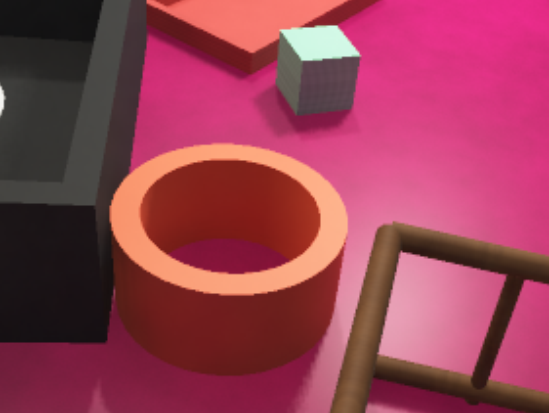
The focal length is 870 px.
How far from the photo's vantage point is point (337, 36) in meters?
0.530

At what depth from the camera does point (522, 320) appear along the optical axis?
1.329 feet

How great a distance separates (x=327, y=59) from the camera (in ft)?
1.667

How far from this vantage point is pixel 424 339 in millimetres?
391

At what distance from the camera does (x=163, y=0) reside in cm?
60.4

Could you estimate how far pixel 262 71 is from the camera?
0.562 meters

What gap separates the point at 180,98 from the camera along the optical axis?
52.9cm

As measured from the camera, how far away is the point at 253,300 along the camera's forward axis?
0.340 m

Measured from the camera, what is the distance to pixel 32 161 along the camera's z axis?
0.466 meters
